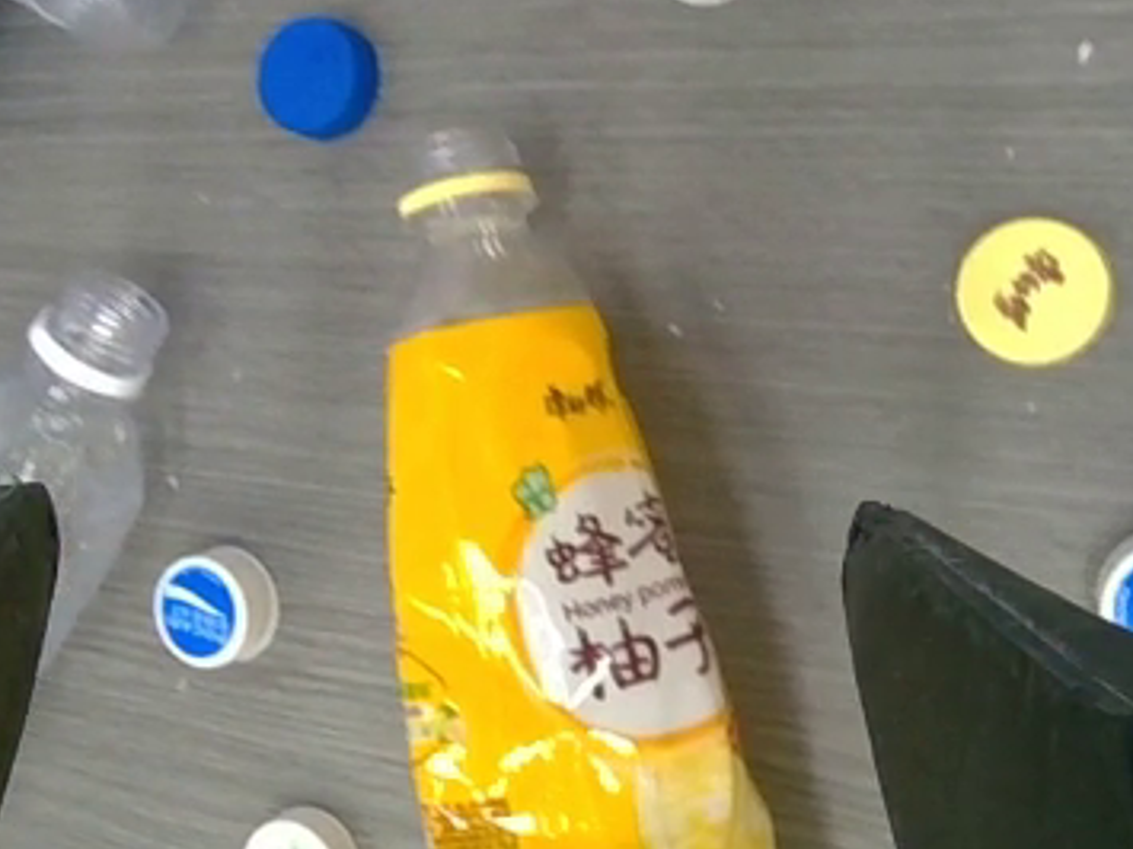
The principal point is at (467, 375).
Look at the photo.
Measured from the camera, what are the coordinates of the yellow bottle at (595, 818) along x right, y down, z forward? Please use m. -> (0.025, 0.088, 0.272)
